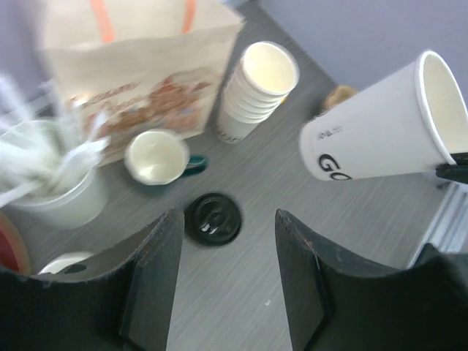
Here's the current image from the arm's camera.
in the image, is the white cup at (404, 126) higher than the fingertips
Yes.
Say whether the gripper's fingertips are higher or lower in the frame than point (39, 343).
The gripper's fingertips are higher in the frame.
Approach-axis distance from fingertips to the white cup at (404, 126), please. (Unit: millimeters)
The axial distance from the jaws to the white cup at (404, 126) is 58 millimeters.
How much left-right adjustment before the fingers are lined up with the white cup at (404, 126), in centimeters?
With respect to the gripper tips, the lateral displacement of the white cup at (404, 126) is 11.1 centimeters to the right.
